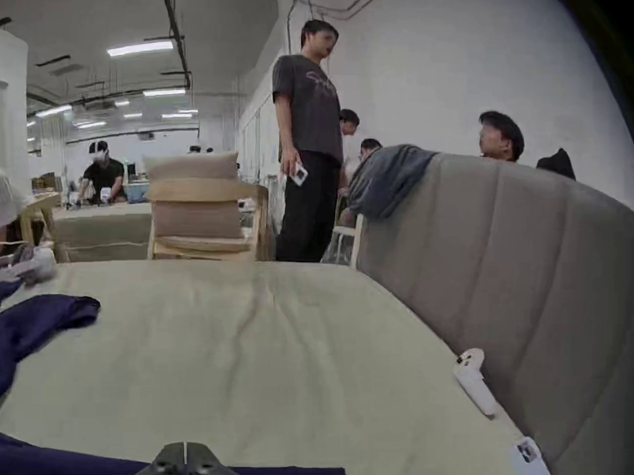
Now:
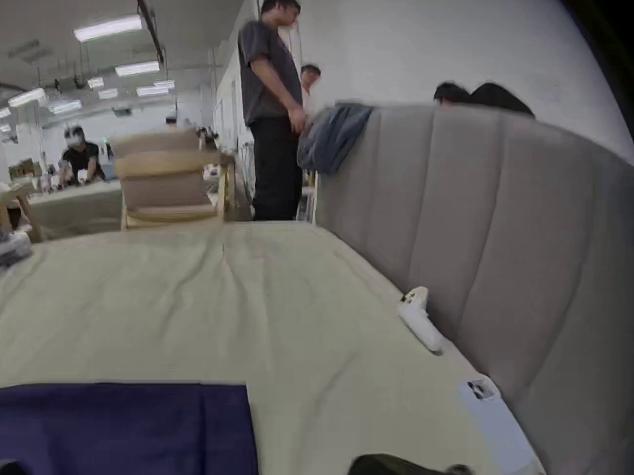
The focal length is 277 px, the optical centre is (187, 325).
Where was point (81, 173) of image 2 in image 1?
[104, 192]
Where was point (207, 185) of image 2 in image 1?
[241, 218]
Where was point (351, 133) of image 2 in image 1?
[409, 179]
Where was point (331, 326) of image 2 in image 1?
[400, 392]
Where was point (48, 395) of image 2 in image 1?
out of view
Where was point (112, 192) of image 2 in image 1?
[140, 215]
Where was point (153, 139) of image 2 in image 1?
[190, 165]
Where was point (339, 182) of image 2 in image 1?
[389, 228]
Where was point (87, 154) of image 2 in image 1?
[112, 172]
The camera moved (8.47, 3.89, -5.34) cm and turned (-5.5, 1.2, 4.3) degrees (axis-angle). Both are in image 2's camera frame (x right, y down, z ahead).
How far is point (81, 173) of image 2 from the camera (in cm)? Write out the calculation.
In image 1: (104, 192)
Lens distortion: too large to triangulate
Depth ≈ 240.3 cm
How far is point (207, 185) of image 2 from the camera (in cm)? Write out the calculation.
In image 1: (241, 218)
Lens distortion: too large to triangulate
Depth ≈ 114.6 cm
